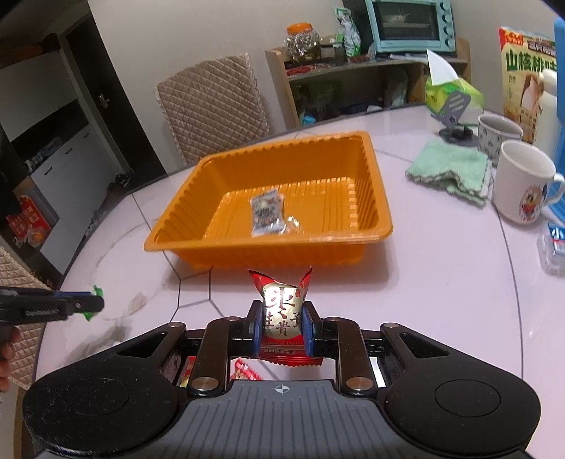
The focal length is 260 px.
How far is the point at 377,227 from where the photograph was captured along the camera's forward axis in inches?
8.72

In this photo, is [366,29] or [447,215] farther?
[366,29]

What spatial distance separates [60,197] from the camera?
67.93 inches

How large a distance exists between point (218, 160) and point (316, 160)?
16.3 centimetres

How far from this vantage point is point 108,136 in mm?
2464

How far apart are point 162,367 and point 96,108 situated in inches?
135.97

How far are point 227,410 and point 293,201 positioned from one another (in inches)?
13.82

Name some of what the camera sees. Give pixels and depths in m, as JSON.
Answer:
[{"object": "tray", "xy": [267, 216], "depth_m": 0.335}]

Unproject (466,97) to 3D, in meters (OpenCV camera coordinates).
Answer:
(0.336, -0.267, 0.338)

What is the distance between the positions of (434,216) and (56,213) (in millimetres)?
2553

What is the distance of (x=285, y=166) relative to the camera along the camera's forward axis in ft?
1.31

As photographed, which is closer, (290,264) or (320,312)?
(320,312)

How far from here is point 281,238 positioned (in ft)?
0.79

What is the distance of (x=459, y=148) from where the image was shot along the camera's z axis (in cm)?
33.9

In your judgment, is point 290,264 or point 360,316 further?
point 290,264

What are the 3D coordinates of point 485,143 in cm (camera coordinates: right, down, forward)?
(33.5, -16.5, 31.5)

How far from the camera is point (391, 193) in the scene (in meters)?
0.35

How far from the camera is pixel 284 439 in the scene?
0.132ft
